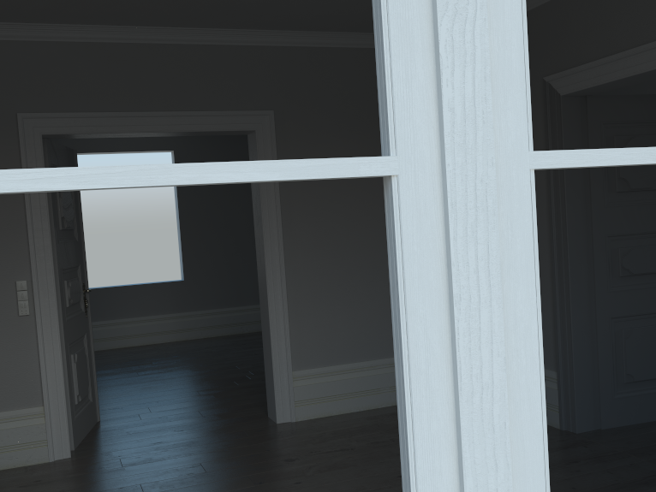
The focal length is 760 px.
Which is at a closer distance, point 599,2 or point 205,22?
point 599,2

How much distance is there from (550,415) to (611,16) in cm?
244

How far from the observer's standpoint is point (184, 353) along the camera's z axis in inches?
342

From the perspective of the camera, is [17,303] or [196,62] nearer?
[17,303]

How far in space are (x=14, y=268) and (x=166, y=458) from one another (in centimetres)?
152

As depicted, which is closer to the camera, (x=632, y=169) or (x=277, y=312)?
(x=632, y=169)

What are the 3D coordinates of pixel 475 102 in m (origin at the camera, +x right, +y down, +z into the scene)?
(0.14, -0.13, 0.71)

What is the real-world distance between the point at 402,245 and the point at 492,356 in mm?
142

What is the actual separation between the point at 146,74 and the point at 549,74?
8.46ft

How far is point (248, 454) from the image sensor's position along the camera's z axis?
467 centimetres

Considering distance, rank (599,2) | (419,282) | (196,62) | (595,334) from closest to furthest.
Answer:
(419,282)
(599,2)
(595,334)
(196,62)

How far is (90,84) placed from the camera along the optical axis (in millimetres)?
4929

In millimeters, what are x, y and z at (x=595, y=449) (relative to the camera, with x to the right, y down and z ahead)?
(1536, 1170, 4301)

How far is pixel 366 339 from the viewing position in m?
5.61

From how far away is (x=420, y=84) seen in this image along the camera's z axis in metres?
0.70

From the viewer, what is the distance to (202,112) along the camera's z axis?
514 cm

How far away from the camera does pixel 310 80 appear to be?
17.9 feet

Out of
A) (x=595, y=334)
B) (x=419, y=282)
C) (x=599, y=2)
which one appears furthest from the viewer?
(x=595, y=334)

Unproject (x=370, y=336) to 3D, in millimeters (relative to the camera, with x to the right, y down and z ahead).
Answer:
(315, 675, 5619)

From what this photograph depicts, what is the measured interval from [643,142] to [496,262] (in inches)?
174

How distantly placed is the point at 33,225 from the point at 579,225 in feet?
11.1

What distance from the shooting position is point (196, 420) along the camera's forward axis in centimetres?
561

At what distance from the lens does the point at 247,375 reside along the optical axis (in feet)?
23.6
